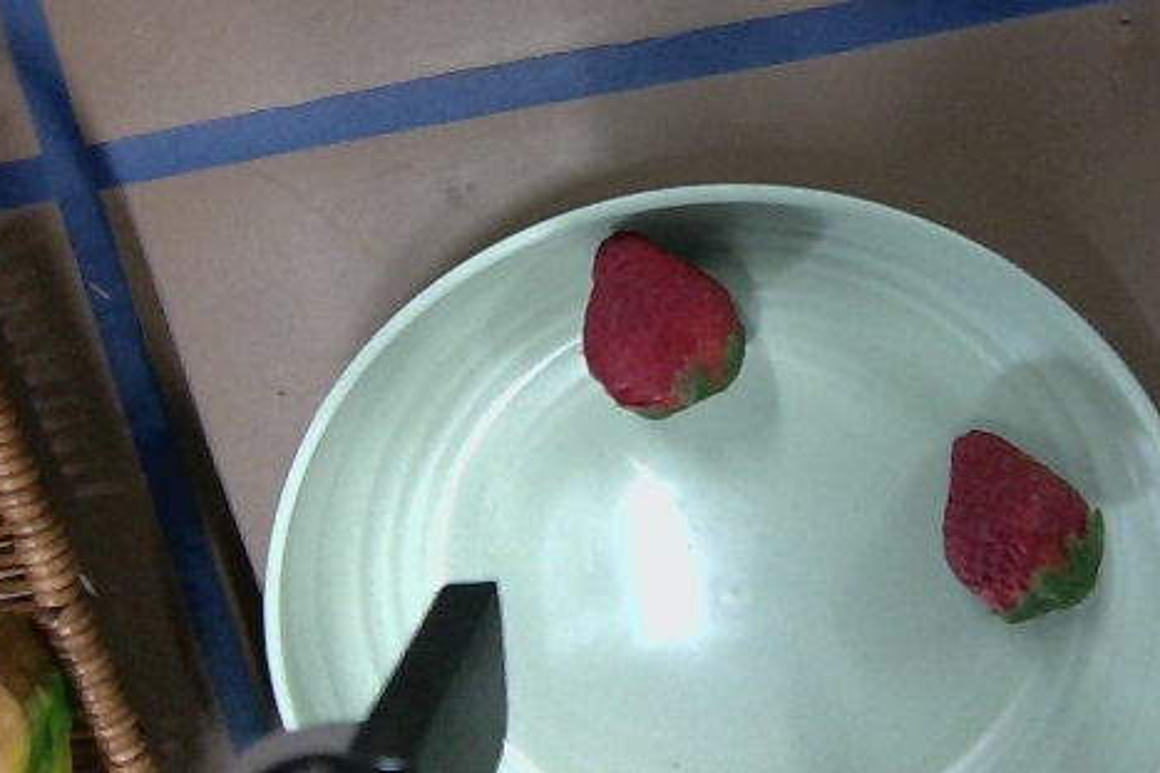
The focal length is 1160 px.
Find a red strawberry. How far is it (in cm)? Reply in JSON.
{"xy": [1022, 538], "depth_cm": 23.1}
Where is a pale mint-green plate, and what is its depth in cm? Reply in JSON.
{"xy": [753, 649], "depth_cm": 26.6}
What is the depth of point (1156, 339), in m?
0.254
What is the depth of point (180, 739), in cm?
27.8
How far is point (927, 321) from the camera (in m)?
0.241
